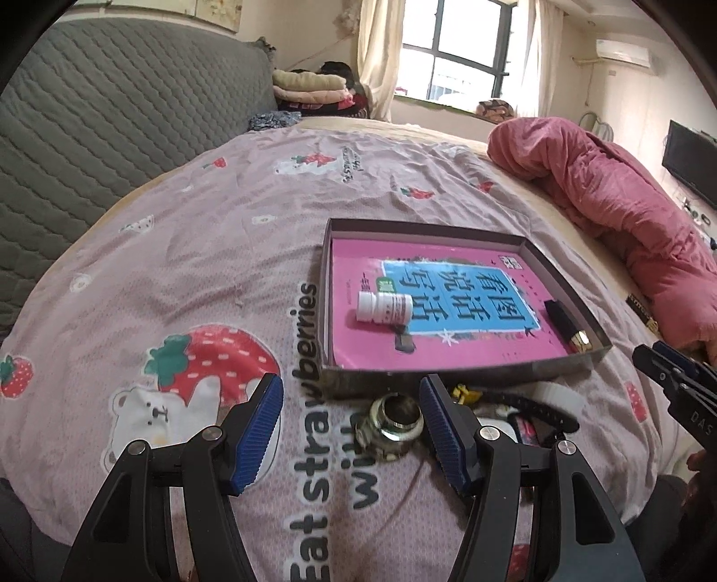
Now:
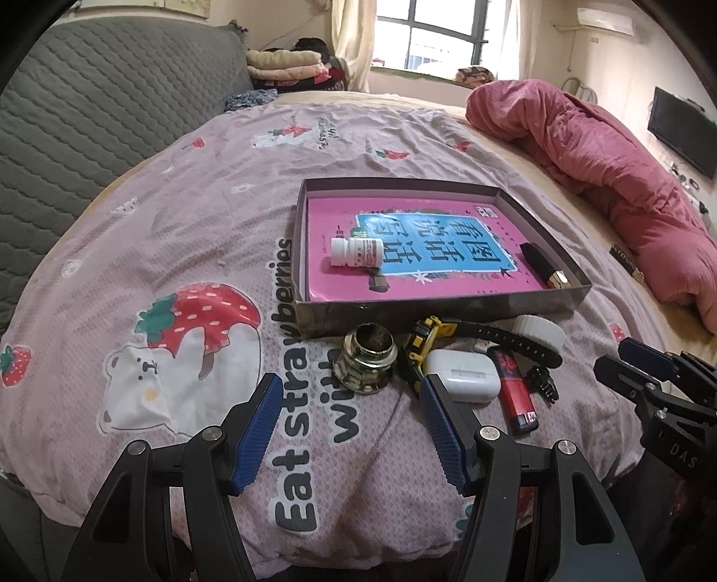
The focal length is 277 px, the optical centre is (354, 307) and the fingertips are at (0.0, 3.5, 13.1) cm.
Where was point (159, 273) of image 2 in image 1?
[172, 306]
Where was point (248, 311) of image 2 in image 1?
[267, 364]
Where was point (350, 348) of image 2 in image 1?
[377, 419]
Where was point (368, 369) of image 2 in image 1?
[393, 441]
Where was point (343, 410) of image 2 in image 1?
[364, 477]
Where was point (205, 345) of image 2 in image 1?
[221, 397]
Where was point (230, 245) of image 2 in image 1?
[249, 284]
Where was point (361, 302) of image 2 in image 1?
[389, 371]
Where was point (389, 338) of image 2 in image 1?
[416, 410]
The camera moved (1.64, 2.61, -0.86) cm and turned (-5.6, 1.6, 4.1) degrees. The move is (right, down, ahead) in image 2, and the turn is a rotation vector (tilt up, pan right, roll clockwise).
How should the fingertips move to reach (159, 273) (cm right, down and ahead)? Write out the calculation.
Same point in image 1: (172, 306)
Lens distortion: too large to triangulate
Depth ≈ 24.2 cm
Right of the camera ≈ -20.9 cm
Down from the camera ≈ -3.7 cm
Offset = (right, down, depth) - fingertips = (-20.9, -3.7, 24.2) - (0.0, 3.5, 13.1) = (-20.9, -7.2, 11.1) cm
Between the fingers? no
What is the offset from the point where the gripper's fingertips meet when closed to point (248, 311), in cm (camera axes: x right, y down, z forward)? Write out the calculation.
Same point in image 1: (267, 364)
Lens distortion: too large to triangulate
Depth ≈ 21.7 cm
Right of the camera ≈ -8.7 cm
Down from the camera ≈ 0.3 cm
Offset = (right, down, depth) - fingertips = (-8.7, 0.3, 21.7) - (0.0, 3.5, 13.1) = (-8.7, -3.2, 8.6) cm
Between the fingers? no
